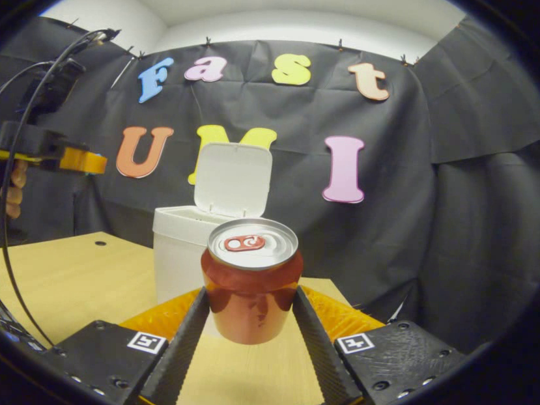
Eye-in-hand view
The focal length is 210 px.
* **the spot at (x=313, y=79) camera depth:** 82.3 cm.
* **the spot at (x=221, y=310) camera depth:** 11.1 cm.
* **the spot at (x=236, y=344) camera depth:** 34.5 cm.
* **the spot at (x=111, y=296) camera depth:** 36.8 cm.
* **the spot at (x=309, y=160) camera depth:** 81.2 cm.
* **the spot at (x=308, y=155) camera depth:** 81.6 cm.
